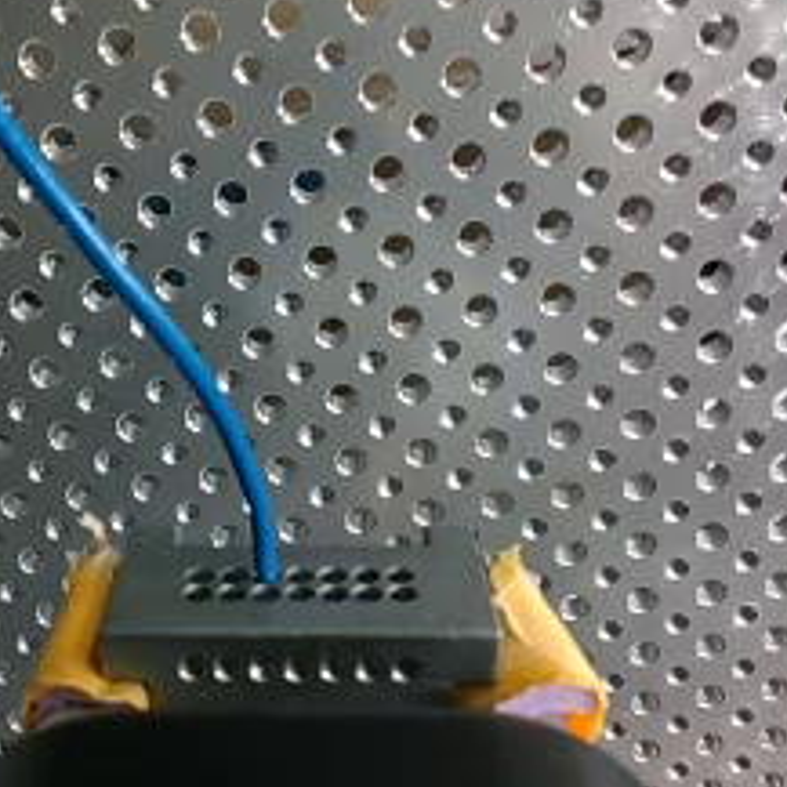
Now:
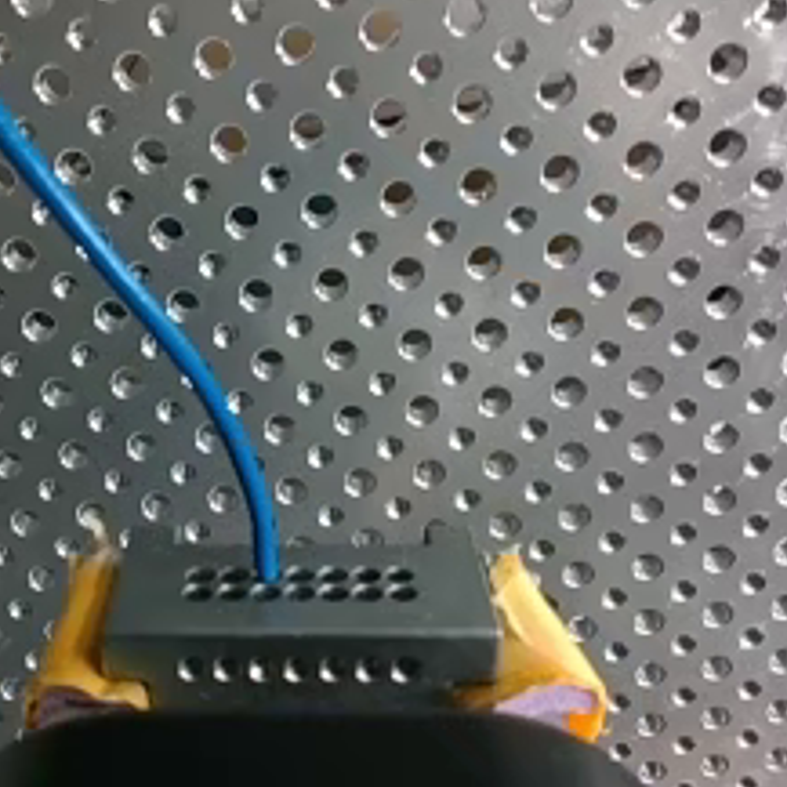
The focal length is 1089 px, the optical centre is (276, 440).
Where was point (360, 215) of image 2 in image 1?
[350, 191]
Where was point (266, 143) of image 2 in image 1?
[254, 118]
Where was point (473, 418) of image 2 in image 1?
[464, 396]
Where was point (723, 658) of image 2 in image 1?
[717, 636]
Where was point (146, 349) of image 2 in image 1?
[135, 328]
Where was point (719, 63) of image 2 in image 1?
[710, 35]
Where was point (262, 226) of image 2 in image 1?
[251, 203]
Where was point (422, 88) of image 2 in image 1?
[411, 61]
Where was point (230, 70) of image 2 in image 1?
[216, 44]
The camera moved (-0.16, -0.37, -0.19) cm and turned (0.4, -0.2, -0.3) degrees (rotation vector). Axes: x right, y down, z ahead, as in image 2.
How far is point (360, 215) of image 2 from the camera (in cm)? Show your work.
Same point in image 1: (350, 191)
Lens distortion: small
Corrected for the turn = (350, 191) rotated by (-0.4, 0.2, 0.3) degrees = (355, 199)
Disparity in y = 199 - 215 = -16 px
Pixels from centre = 199 - 440 = -241 px
Depth = (focal length · move down - pixels from centre · move ahead) / disparity = (1089 · (-0.37) - (-241) · (-0.19)) / (-16) = (-402.93 - 45.79) / (-16) = -448.72 / (-16) = 28.0 cm
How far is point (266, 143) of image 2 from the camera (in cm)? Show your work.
Same point in image 1: (254, 118)
Lens distortion: small
Corrected for the turn = (254, 118) rotated by (-0.4, 0.2, 0.3) degrees = (260, 126)
Disparity in y = 126 - 143 = -17 px
Pixels from centre = 126 - 440 = -314 px
Depth = (focal length · move down - pixels from centre · move ahead) / disparity = (1089 · (-0.37) - (-314) · (-0.19)) / (-17) = (-402.93 - 59.66) / (-17) = -462.59 / (-17) = 27.2 cm
